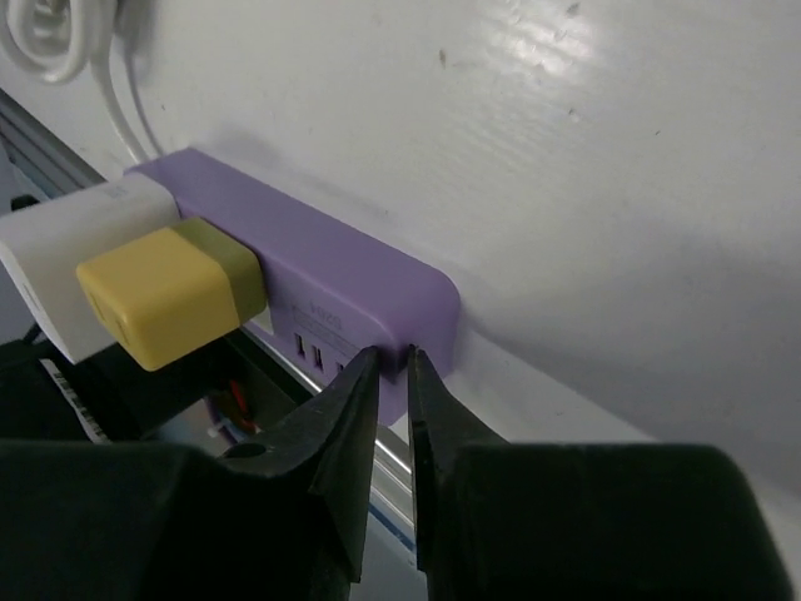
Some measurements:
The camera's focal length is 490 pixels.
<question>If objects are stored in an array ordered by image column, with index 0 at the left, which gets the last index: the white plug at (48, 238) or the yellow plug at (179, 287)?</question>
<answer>The yellow plug.</answer>
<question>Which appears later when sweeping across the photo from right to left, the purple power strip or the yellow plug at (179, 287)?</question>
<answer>The yellow plug.</answer>
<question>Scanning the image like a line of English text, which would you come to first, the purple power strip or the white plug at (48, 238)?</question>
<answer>The white plug.</answer>
